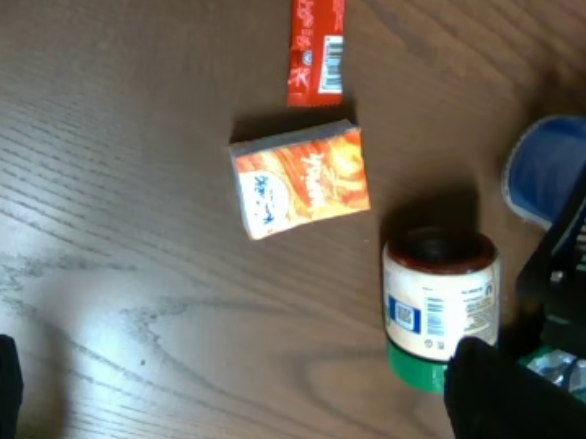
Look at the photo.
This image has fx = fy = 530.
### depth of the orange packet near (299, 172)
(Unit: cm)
About 29.4 cm

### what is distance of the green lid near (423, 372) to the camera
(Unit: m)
About 0.318 m

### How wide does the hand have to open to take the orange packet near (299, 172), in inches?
About 2.8 in

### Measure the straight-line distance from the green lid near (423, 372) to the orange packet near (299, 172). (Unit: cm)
About 14.6 cm

